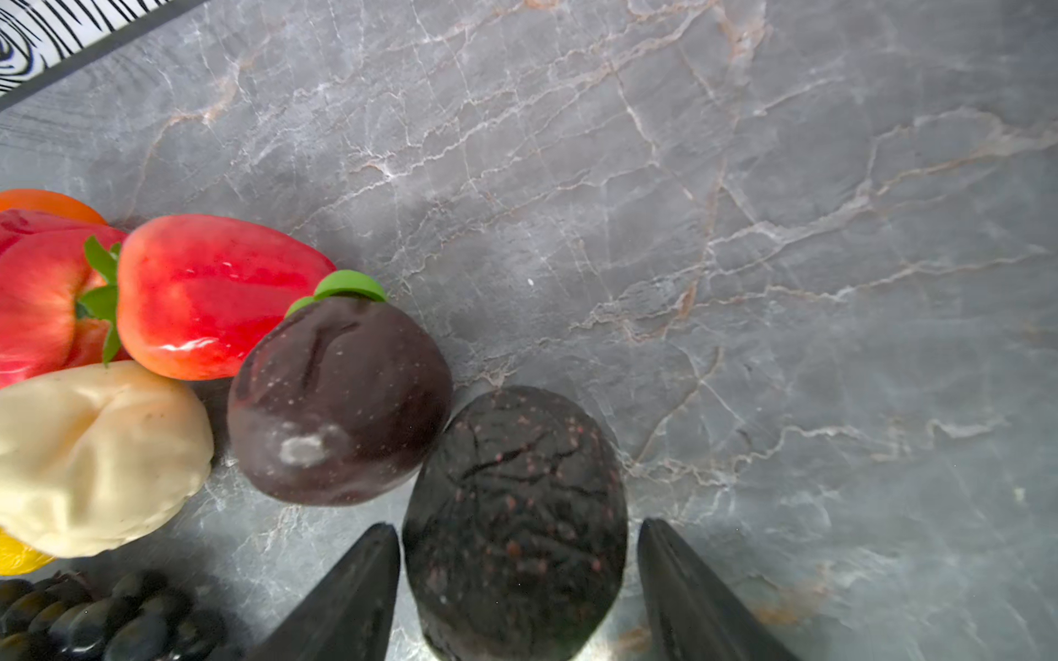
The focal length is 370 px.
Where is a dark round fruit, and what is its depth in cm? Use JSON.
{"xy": [516, 519], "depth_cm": 7.7}
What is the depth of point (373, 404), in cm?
9.7
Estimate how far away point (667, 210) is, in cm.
12.4
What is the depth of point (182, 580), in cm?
17.8
